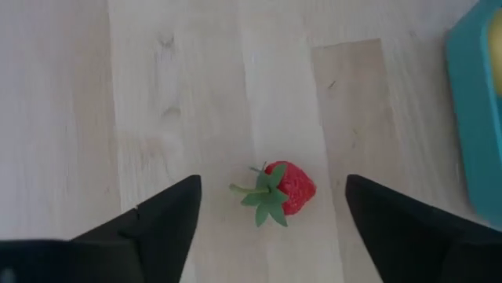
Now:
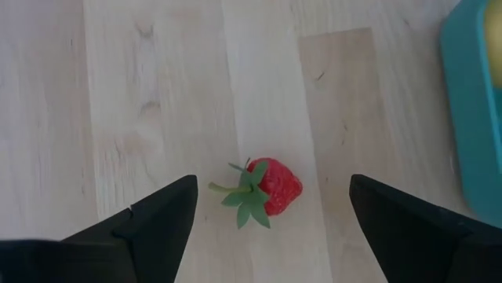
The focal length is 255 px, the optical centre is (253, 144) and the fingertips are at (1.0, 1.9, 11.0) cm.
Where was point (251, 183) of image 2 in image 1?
[268, 185]
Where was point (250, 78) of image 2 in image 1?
[265, 86]
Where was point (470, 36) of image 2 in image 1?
[474, 49]
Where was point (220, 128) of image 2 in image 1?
[237, 133]
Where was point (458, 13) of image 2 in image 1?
[462, 27]
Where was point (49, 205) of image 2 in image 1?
[75, 204]
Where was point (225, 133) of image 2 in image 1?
[242, 137]
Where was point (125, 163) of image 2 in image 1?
[147, 165]
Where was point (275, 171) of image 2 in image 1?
[292, 174]
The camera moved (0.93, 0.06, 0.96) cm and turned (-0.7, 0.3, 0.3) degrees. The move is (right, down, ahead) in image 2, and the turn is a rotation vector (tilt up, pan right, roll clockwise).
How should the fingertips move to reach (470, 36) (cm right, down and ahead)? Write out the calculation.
In image 1: (474, 49)
Lens distortion: small
Without the rotation = (474, 49) rotated by (0.7, -0.3, -0.3) degrees = (472, 45)
Parallax in y = 45 - 36 = 9 px, too small to triangulate
Depth ≈ 12.7 cm
Right of the camera ≈ 11.0 cm
Down from the camera ≈ -5.4 cm
From the fingertips = (right, down, depth) - fingertips = (11.0, -5.4, 12.7) - (1.0, 1.9, 11.0) = (10.0, -7.3, 1.7) cm
Is that point where the fingertips would close? no
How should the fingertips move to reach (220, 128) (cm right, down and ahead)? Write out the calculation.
In image 1: (237, 133)
Lens distortion: small
Without the rotation = (237, 133) rotated by (0.7, -0.3, -0.3) degrees = (236, 130)
Parallax in x = 236 - 220 = 16 px
Pixels from centre = 236 - 253 = -17 px
Depth = (focal length · move right - pixels from centre · move ahead) / parallax = (255 · 0.93 - (-17) · 0.96) / 16 = (237.15 - (-16.32)) / 16 = 253.47 / 16 = 15.8 cm
Right of the camera = (x - centre x) · depth / focal length = (220 - 253) · 15.8 / 255 = -2.0 cm
Down from the camera = (y - centre y) · depth / focal length = (128 - 144) · 15.8 / 255 = -1.0 cm
From the fingertips = (right, down, depth) - fingertips = (-2.0, -1.0, 15.8) - (1.0, 1.9, 11.0) = (-3.0, -2.9, 4.8) cm
Is that point where the fingertips would close? no
